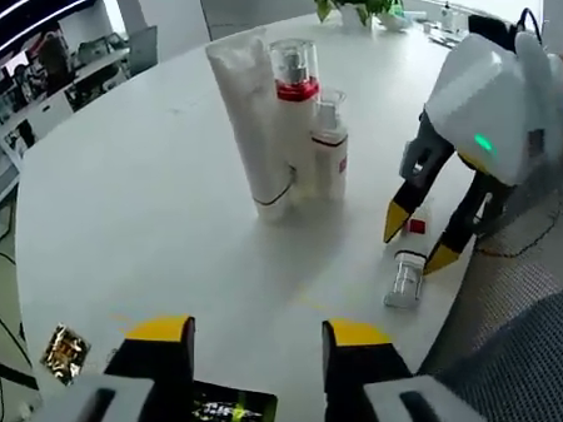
I need the width of the small bottle at (330, 134). In centimeters, please. Return JSON.
Answer:
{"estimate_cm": 3.0}
